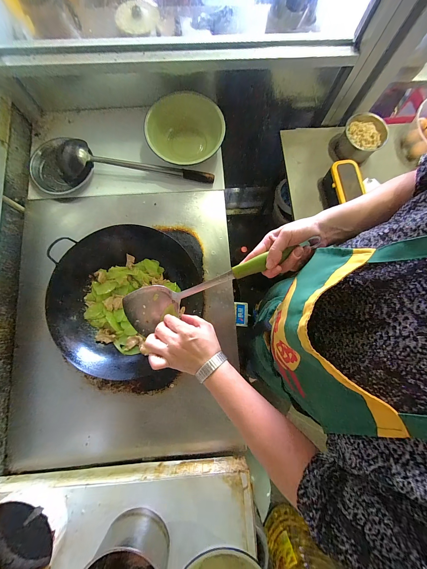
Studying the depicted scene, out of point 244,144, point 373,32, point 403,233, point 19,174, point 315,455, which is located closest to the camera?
point 403,233

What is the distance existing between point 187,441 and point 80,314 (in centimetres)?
46.0

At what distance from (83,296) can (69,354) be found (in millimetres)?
154

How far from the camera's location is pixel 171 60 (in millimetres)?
630

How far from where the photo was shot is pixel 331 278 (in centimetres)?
26.2

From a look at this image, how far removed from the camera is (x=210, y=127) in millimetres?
761

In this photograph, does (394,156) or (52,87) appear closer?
(52,87)

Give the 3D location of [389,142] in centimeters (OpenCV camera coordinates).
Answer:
(65.3, -52.6, 83.2)

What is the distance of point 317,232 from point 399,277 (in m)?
0.145

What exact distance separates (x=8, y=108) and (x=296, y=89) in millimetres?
927

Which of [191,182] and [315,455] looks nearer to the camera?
[315,455]

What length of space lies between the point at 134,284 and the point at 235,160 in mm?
883

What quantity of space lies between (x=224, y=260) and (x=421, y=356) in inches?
20.21

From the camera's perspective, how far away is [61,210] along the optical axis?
710mm

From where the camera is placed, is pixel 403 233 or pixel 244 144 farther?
pixel 244 144

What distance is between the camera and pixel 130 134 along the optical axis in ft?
2.666

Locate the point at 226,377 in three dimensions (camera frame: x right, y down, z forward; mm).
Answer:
(21, 150, 361)

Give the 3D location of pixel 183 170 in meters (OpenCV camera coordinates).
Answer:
(-0.095, -0.356, 0.700)

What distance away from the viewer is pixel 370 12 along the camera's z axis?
57.4 centimetres

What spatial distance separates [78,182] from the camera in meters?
0.722

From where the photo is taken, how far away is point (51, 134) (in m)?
0.793

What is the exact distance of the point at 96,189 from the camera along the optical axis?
0.714 metres

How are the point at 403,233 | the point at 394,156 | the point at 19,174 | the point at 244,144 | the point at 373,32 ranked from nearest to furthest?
1. the point at 403,233
2. the point at 373,32
3. the point at 19,174
4. the point at 394,156
5. the point at 244,144
